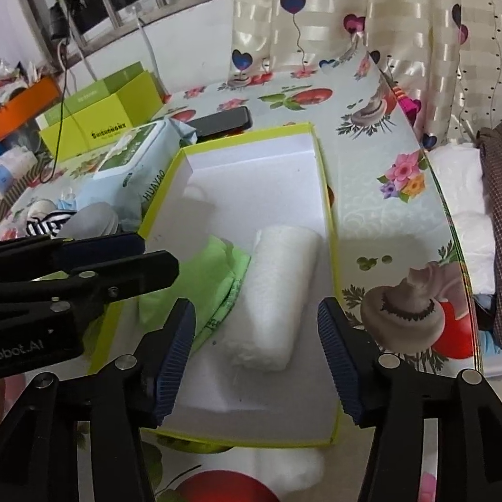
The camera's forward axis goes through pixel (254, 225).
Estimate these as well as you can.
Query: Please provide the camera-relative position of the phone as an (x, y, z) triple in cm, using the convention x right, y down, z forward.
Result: -6.0, -15.3, 41.1
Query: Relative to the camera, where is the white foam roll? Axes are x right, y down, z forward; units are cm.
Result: 0.4, 5.4, 15.4
